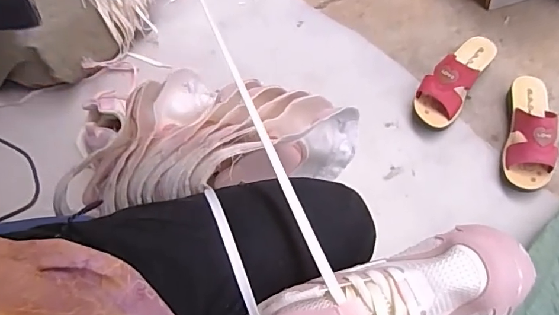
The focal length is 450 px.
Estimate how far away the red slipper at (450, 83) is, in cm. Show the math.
Edges: (480, 36), (424, 125)
Physical size across the view ~ 19.9 cm
Size in the image = sqrt((480 - 424)**2 + (125 - 36)**2) = 105 px
Distance = focal length * physical size / size in the image = 450 * 19.9 / 105 = 85.3 cm
